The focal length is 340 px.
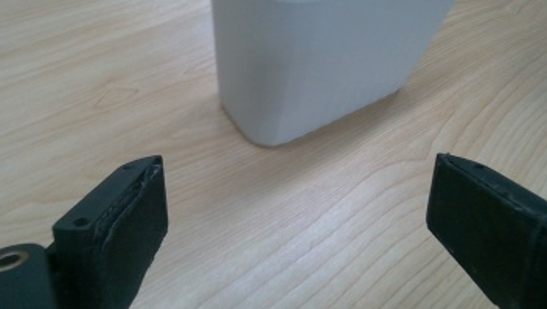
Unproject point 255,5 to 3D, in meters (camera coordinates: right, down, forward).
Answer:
(-0.008, -0.063, 0.141)

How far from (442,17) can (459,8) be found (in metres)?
0.182

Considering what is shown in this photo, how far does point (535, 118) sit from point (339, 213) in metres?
0.191

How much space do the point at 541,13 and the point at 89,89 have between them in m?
0.446

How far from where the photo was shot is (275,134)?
213mm

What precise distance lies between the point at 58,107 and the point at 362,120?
0.215 metres

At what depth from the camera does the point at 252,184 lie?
211mm

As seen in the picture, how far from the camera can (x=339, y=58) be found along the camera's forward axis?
182 millimetres

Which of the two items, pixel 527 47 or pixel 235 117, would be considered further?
pixel 527 47

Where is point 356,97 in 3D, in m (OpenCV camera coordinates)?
(0.056, -0.039, 0.231)

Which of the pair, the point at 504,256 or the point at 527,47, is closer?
the point at 504,256

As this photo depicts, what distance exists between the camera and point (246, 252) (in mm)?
186

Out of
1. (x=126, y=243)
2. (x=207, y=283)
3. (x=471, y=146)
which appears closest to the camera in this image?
(x=126, y=243)

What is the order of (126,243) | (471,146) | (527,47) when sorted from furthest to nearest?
1. (527,47)
2. (471,146)
3. (126,243)

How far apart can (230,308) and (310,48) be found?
0.441ft

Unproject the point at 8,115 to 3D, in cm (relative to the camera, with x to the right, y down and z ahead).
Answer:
(-17.7, -2.6, 21.8)

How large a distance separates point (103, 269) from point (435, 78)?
291 millimetres

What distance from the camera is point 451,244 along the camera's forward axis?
0.091 m

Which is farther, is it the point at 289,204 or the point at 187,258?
the point at 289,204

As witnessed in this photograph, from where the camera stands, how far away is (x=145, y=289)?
6.67 inches

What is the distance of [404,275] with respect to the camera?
18.9 cm

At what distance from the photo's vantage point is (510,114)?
271 mm

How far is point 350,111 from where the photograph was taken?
243mm
